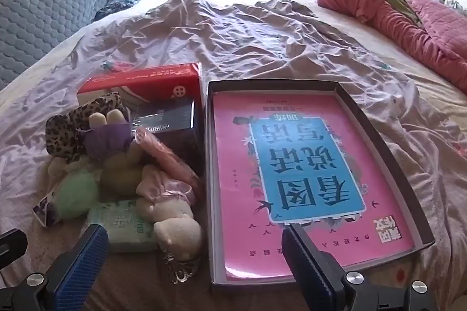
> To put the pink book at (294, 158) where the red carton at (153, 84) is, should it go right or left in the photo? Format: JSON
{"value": "left"}
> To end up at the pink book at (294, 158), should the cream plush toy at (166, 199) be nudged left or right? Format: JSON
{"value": "right"}
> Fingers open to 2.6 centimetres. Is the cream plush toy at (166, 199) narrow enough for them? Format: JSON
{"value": false}
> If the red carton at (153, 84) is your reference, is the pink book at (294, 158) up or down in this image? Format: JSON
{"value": "down"}
